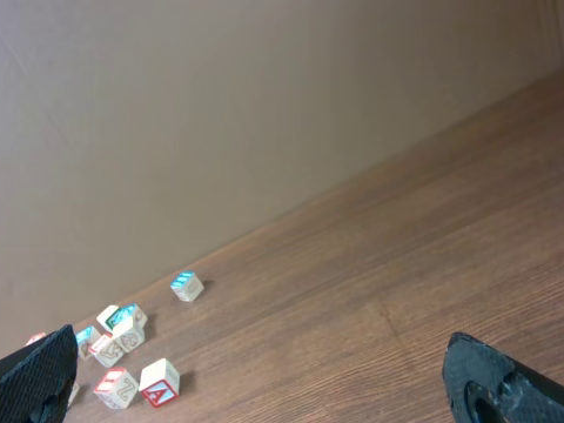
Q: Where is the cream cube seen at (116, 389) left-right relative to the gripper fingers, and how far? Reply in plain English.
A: Laterally, the cream cube seen at (116, 389) lies away from the gripper tips by 15.5 cm to the left.
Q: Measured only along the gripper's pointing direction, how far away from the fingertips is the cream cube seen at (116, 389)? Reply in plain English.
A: Only counting the approach direction, the cream cube seen at (116, 389) is forward of the fingertip plane by 21.6 cm.
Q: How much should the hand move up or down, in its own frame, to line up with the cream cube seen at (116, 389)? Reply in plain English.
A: The end-effector-frame vertical offset from the gripper line to the cream cube seen at (116, 389) comes out to 27.1 cm down.
